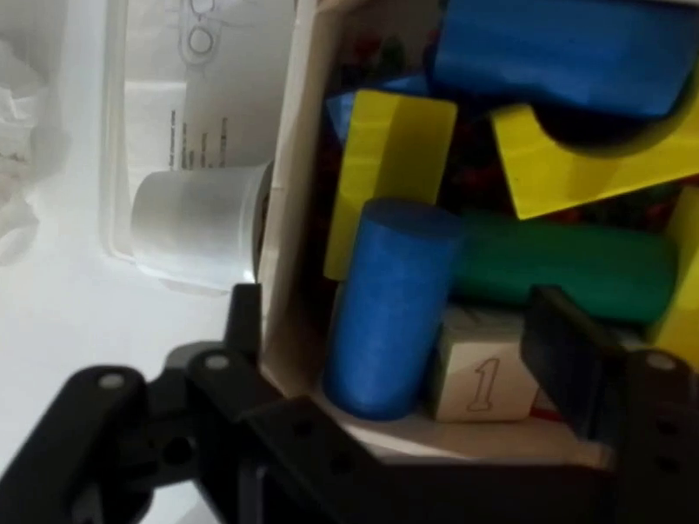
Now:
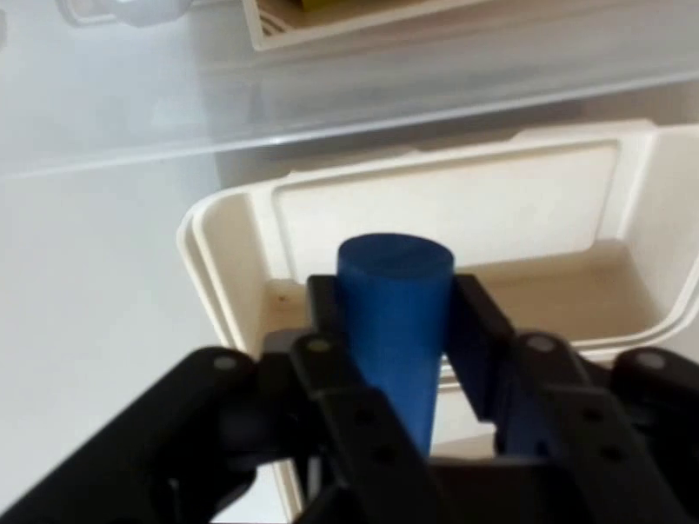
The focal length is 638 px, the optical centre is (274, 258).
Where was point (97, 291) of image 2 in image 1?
hidden
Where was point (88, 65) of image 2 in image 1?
[107, 297]
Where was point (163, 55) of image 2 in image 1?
[188, 319]
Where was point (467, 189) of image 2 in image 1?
out of view
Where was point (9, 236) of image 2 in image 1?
out of view
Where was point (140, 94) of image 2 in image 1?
[149, 345]
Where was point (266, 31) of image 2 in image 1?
hidden
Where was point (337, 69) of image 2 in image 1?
hidden
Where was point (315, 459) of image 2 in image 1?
on the gripper
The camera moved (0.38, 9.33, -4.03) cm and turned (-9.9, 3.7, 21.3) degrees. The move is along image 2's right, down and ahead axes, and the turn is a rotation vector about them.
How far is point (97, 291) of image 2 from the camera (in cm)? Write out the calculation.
In image 1: hidden, so can't triangulate
Depth by eye ≈ 38.0 cm
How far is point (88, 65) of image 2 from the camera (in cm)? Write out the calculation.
In image 1: (107, 297)
Lens distortion: small
With the camera's turn undone = (107, 297) rotated by (9.9, -3.7, -21.3) degrees = (70, 255)
Shift in y = 255 - 65 = 190 px
Pixels from centre = 255 - 258 = -3 px
Depth = (focal length * move down - pixels from centre * move ahead) / shift = (638 * 9.33 - (-3) * (-4.03)) / 190 = (5952.54 - 12.09) / 190 = 5940.45 / 190 = 31.3 cm
